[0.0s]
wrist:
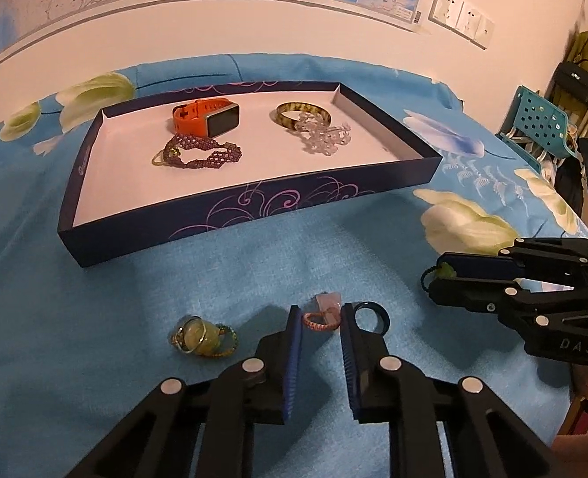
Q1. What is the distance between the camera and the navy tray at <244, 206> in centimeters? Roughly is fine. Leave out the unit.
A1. 16

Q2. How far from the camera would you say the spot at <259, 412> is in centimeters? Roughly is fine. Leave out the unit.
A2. 6

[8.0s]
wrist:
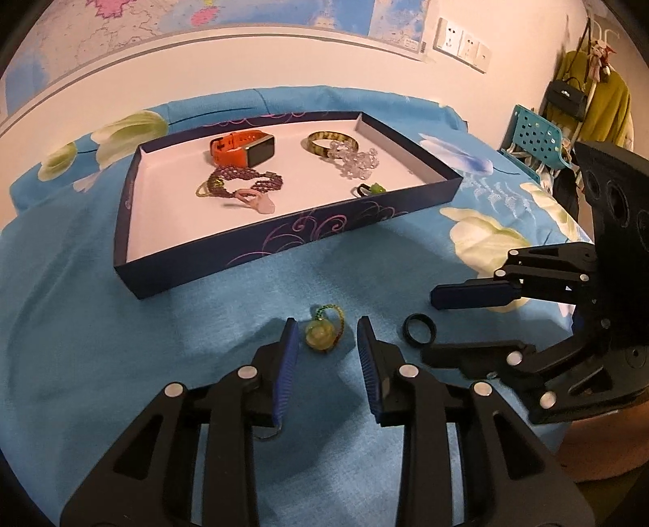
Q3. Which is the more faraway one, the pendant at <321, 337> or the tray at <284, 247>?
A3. tray

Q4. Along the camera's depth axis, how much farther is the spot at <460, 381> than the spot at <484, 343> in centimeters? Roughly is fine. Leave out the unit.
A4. 2

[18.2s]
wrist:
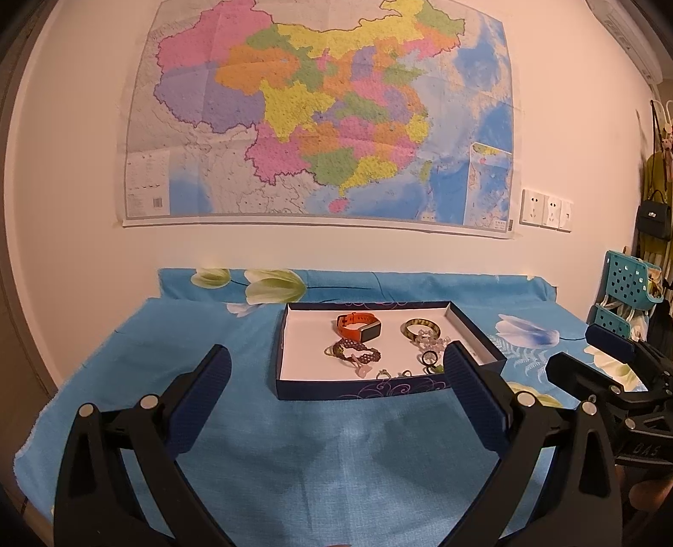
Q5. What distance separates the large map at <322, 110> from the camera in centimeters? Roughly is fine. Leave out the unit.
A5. 43

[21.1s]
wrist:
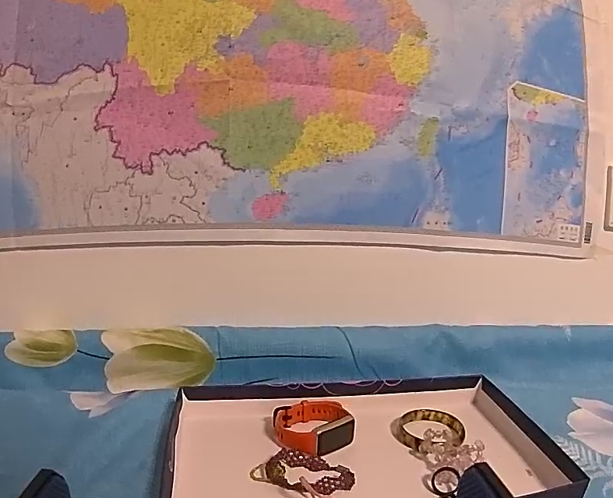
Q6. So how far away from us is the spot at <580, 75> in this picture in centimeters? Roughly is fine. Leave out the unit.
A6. 53

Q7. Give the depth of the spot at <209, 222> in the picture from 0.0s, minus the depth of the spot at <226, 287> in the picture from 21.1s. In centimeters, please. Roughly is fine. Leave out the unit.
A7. -35

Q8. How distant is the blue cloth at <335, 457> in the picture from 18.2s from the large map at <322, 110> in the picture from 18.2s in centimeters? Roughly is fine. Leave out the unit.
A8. 52

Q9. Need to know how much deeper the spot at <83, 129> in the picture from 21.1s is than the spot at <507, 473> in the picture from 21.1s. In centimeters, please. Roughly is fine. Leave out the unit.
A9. 13

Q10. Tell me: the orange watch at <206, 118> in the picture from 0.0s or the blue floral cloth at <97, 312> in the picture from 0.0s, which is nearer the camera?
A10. blue floral cloth

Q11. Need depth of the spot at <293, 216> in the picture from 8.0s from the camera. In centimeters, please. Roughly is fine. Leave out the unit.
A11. 14

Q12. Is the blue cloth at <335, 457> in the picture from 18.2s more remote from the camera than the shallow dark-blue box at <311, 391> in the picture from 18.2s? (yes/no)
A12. no

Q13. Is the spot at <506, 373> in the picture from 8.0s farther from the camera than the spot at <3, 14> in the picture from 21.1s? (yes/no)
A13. no

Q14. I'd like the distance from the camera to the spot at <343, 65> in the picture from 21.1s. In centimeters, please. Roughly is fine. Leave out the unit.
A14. 49

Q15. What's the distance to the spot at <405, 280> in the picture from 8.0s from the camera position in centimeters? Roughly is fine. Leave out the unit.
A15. 16

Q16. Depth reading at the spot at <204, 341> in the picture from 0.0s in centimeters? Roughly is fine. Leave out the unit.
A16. 11

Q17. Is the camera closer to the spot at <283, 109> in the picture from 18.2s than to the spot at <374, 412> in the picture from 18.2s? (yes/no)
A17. no

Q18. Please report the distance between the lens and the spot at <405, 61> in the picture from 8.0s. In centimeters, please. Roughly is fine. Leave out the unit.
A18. 37

